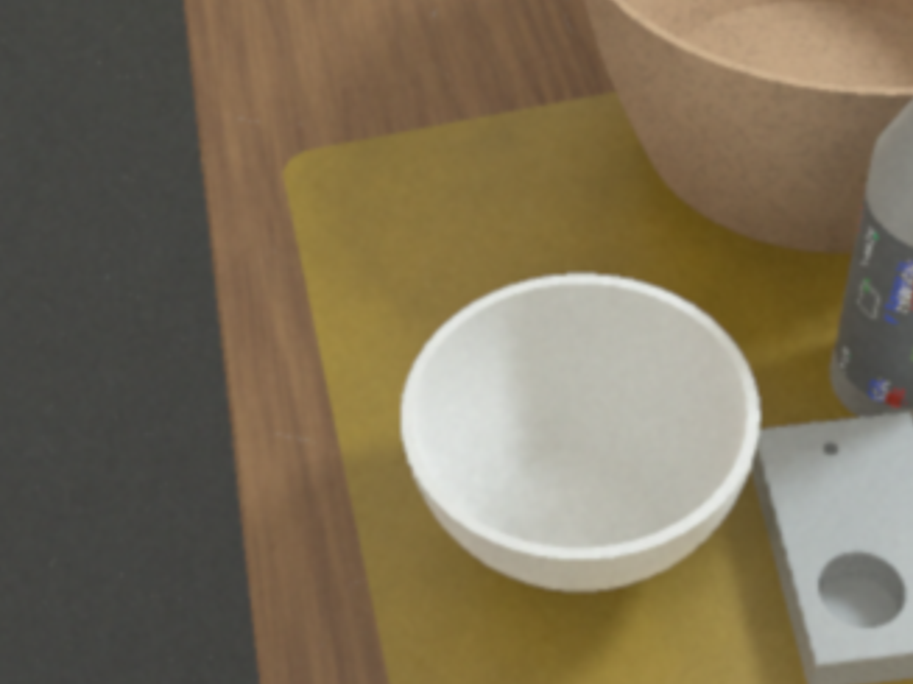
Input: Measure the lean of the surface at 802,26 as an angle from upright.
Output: about 90 degrees
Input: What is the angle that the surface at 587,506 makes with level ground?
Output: about 0 degrees
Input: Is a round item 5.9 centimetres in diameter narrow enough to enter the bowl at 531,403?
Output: yes
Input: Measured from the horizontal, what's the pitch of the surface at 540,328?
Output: about 75 degrees
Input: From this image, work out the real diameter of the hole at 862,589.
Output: about 3.0 centimetres
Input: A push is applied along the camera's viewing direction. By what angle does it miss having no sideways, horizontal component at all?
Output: about 41 degrees
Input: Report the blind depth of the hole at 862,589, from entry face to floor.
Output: about 1.6 centimetres
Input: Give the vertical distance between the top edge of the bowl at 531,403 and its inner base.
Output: about 6.0 centimetres
